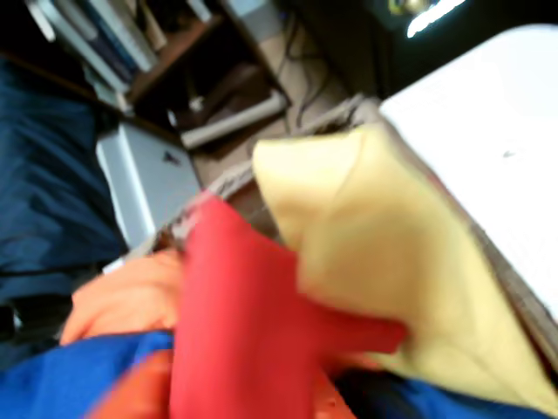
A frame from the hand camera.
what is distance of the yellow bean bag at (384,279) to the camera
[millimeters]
68 millimeters.
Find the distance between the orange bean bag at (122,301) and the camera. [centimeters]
12.3 centimeters.
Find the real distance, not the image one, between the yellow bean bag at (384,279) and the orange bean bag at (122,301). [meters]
0.104 meters.
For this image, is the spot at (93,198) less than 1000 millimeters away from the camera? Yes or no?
Yes.
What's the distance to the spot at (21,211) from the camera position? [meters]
0.439 meters.
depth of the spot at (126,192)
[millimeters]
600 millimeters.
